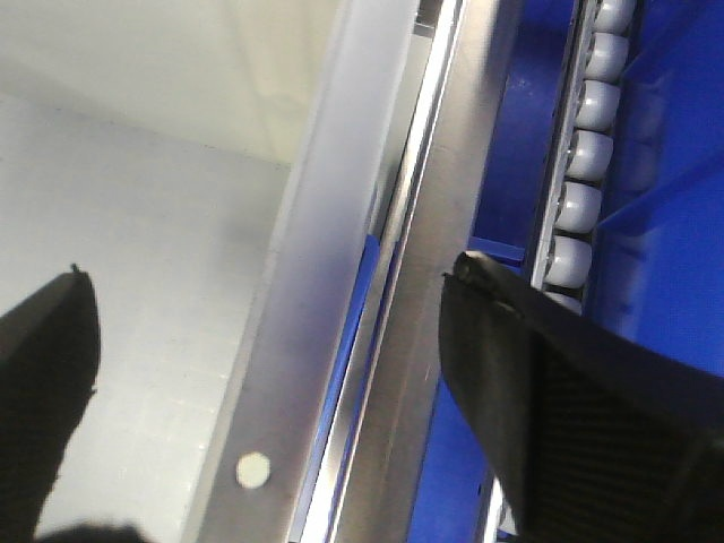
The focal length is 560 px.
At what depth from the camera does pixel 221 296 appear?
0.33 meters

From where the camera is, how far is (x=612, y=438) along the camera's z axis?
2.73 inches

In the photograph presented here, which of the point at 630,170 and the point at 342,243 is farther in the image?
the point at 630,170

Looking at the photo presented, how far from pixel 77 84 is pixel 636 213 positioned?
0.972 ft

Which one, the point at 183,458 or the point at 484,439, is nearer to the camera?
the point at 484,439

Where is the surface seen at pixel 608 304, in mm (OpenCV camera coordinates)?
(141, 31, 323)

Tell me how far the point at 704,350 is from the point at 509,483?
0.594ft

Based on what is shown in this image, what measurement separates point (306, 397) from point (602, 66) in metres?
0.35

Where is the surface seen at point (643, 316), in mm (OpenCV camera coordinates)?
(146, 34, 292)

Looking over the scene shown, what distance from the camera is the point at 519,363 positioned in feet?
0.31

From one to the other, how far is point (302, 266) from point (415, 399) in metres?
0.19

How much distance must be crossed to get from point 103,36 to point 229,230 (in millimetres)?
135

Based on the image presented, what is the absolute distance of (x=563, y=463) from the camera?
8.2cm

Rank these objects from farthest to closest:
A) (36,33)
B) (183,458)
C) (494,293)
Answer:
(183,458), (36,33), (494,293)

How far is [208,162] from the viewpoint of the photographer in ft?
1.05

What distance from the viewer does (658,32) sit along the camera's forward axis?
338mm

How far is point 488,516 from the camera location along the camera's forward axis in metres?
0.31

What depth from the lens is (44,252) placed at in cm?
33.8

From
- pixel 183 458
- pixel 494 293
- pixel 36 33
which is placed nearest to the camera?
pixel 494 293

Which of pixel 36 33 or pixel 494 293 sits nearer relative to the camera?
pixel 494 293

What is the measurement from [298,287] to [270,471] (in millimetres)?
36

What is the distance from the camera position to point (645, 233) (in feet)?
0.99

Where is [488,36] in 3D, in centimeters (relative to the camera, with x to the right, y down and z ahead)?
(7.6, -12.9, 33.8)
